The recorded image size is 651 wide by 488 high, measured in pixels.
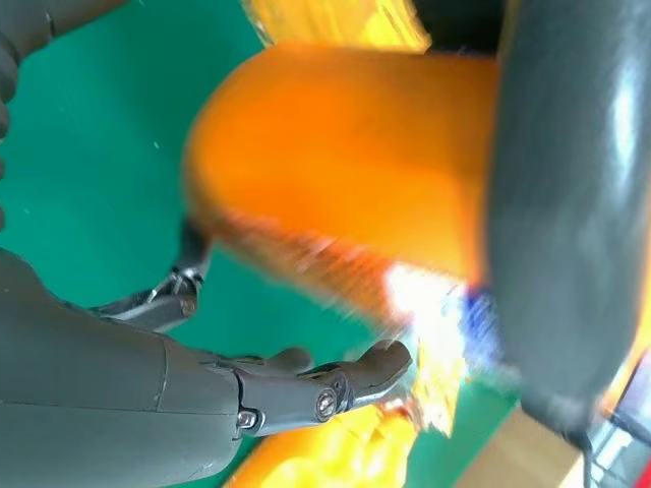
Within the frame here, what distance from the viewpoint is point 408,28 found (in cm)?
29.9

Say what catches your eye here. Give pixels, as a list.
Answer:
- green table (74,173)

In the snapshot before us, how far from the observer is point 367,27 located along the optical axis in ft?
0.920

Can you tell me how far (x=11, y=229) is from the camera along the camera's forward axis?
0.209 meters

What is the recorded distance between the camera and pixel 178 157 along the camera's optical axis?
0.248 metres

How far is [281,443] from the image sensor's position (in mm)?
331

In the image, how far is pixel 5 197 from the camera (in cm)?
20.3

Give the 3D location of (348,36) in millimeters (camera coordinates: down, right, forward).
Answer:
(-129, 14, 272)

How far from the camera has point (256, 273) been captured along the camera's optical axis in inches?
12.04

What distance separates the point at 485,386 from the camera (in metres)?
0.627

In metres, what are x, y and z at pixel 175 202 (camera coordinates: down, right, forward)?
(-0.024, -0.089, 0.254)
